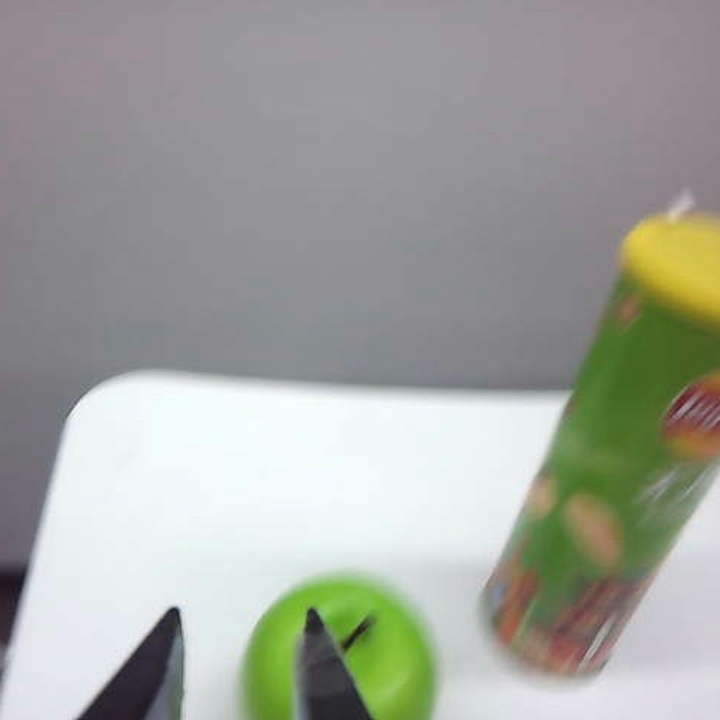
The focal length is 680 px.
The left/right displacement of the can relative to the tool tip is 0.128 m to the right.
The horizontal offset in the image from the tool tip to the apple is 0.034 m to the right.
The distance between the lens and the apple is 0.251 m.
